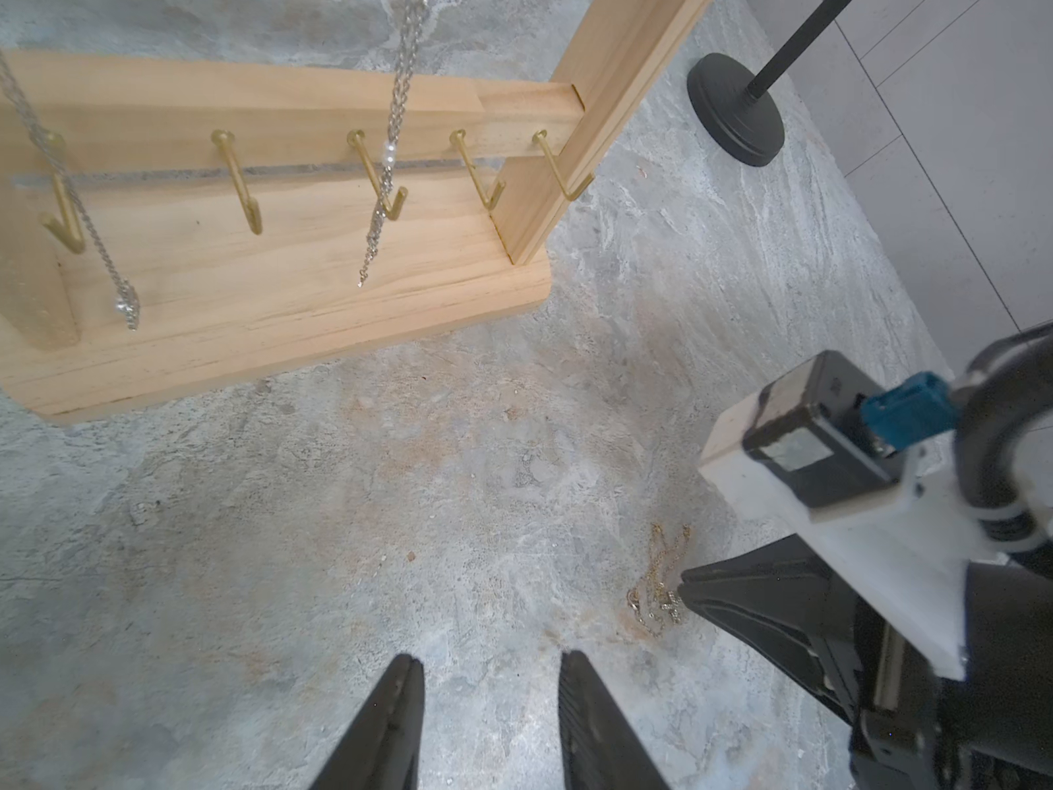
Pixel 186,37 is 0.0 centimetres above the table.
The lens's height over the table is 20.0 centimetres.
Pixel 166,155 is 7.8 centimetres above the table.
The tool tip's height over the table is 10.2 centimetres.
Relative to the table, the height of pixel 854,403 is 12.9 centimetres.
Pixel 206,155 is 7.7 centimetres above the table.
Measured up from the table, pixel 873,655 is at 9.5 centimetres.
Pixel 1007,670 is 12.4 centimetres above the table.
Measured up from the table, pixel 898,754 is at 10.0 centimetres.
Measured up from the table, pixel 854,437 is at 12.9 centimetres.
